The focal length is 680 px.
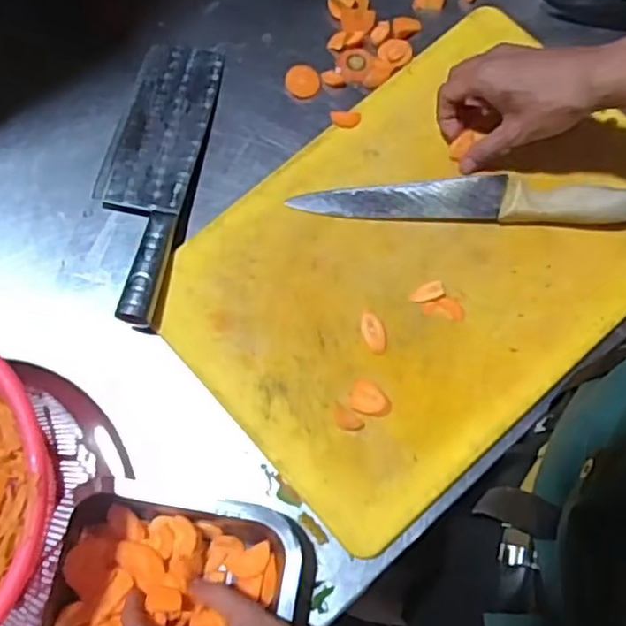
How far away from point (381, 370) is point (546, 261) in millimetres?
173

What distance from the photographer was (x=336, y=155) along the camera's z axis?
0.62m

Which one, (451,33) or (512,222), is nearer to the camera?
(512,222)

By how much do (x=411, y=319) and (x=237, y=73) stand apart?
0.971 ft

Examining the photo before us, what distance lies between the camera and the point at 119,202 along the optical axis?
1.962ft

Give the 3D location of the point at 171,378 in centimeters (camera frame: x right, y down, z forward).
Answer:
(-12.1, 5.6, 57.4)

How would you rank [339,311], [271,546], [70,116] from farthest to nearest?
[70,116]
[339,311]
[271,546]

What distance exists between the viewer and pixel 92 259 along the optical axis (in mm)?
600

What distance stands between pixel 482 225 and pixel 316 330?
17.3 cm

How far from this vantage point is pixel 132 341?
580 mm

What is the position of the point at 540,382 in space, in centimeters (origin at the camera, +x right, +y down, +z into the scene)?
(18.5, 5.7, 55.8)

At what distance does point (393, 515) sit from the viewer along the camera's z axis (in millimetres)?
530

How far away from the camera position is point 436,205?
59.8 cm

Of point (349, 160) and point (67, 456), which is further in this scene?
point (349, 160)

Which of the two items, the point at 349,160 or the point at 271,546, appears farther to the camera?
the point at 349,160

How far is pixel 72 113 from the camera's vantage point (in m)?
0.64

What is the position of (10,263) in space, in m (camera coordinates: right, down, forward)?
(-0.269, -0.044, 0.594)

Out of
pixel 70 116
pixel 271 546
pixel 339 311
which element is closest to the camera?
pixel 271 546

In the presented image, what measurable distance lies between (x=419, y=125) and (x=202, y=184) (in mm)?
204

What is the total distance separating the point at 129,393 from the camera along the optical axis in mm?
570

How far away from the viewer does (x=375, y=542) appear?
52.5cm

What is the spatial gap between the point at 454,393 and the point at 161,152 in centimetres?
33.5

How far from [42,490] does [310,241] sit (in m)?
0.30
